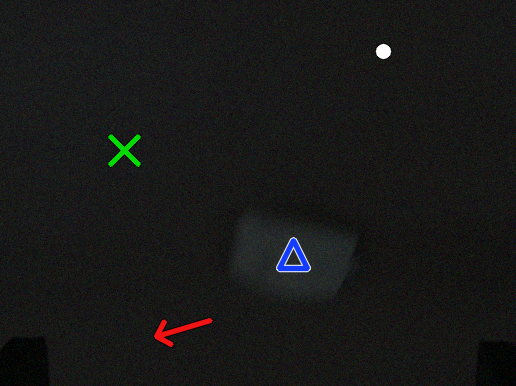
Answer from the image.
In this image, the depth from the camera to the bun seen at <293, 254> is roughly 38.1cm.
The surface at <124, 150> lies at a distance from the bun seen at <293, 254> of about 10.6cm.
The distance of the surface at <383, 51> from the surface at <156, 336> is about 19.5cm.
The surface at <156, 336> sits 40.7cm from the camera.
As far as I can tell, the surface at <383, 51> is 37.1cm from the camera.
